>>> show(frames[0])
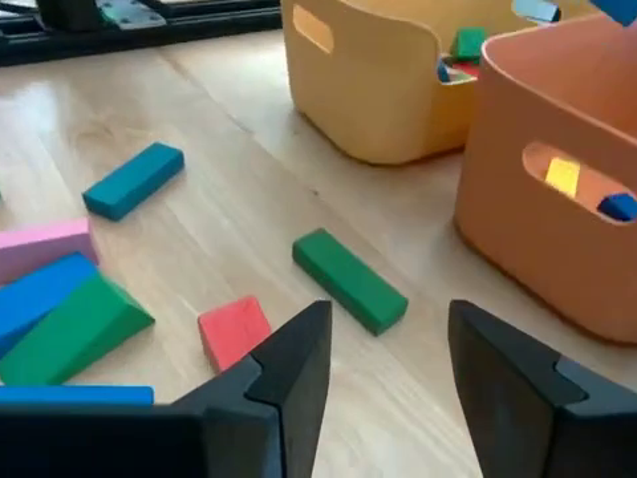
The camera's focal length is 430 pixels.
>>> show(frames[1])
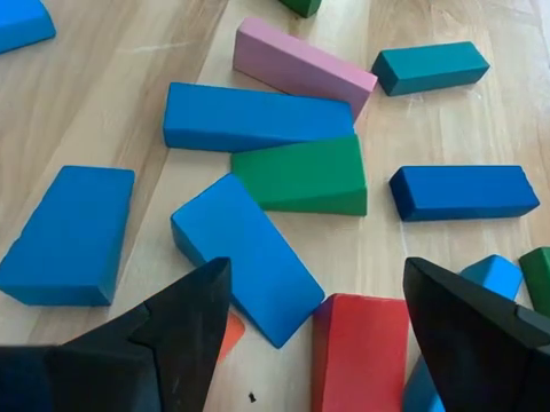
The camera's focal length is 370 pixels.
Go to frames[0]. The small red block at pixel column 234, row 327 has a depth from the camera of 0.21 meters.
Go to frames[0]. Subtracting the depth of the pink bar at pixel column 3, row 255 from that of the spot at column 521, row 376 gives -0.16 meters.
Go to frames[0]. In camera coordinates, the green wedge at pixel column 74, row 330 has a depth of 0.21 meters.
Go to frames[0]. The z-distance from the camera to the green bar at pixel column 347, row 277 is 0.24 meters.
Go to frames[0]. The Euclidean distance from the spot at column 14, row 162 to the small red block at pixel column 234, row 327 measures 0.23 meters.
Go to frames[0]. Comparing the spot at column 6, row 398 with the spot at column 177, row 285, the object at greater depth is the spot at column 177, row 285.
